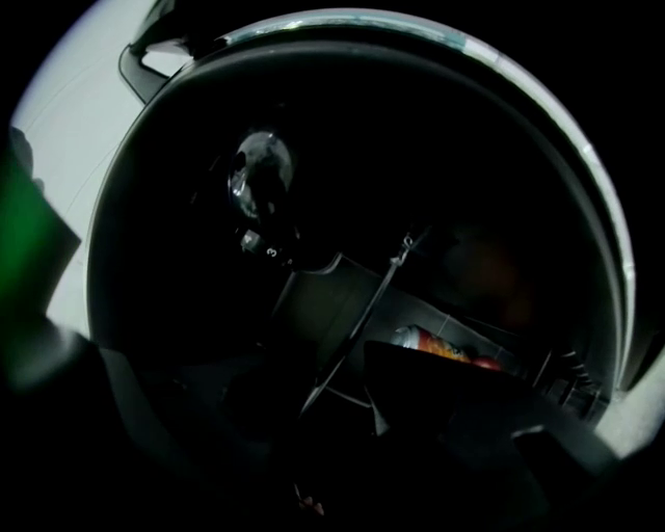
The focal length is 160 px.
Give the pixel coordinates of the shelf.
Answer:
(364, 318)

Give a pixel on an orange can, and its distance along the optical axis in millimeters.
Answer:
[442, 346], 169 millimeters

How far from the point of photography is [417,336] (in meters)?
0.17

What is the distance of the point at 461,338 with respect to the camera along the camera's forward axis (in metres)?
0.28

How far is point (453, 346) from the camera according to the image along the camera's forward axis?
6.95 inches

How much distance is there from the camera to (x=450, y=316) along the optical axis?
286 mm

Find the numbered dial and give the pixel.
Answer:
(260,246)
